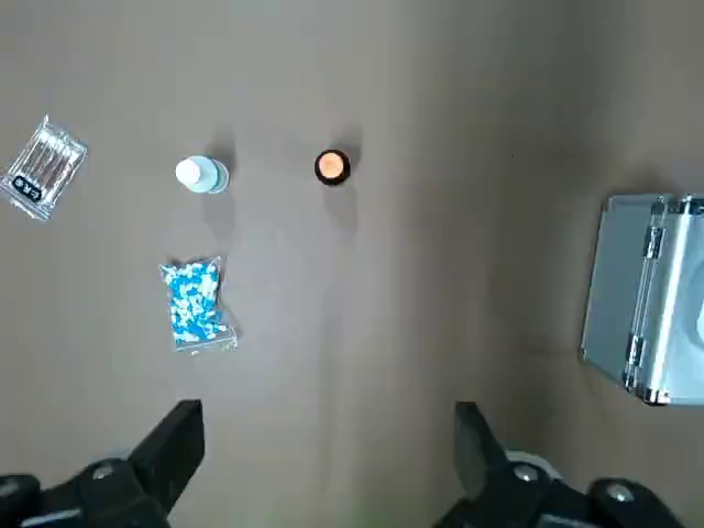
Prompt: Which is closer: the hinges at (653,244), pixel (66,234)?
Options: the hinges at (653,244) | pixel (66,234)
Response: the hinges at (653,244)

Prompt: Which is closer: pixel (331,512), pixel (73,19)?
Options: pixel (331,512) | pixel (73,19)
Response: pixel (73,19)

Prompt: Which is closer: pixel (139,342), pixel (680,386)?
Options: pixel (680,386) | pixel (139,342)
Response: pixel (680,386)

Prompt: Depth of pixel (403,466) from the viewer?
Options: 228.8 centimeters | 124.3 centimeters | 67.6 centimeters
Response: 67.6 centimeters

Prompt: Determine the distance from pixel (73,19) to the hinges at (653,244).
Options: 79.6 centimeters | 52.8 centimeters | 35.0 centimeters | 23.2 centimeters
Response: 79.6 centimeters

Prompt: distance pixel (331,512) and pixel (260,215)
Options: 85.6 centimeters | 48.7 centimeters | 15.8 centimeters | 27.7 centimeters
Response: 48.7 centimeters

Prompt: what depth is pixel (260,215) at
Options: 110.8 centimeters | 33.8 centimeters | 61.2 centimeters
Response: 61.2 centimeters

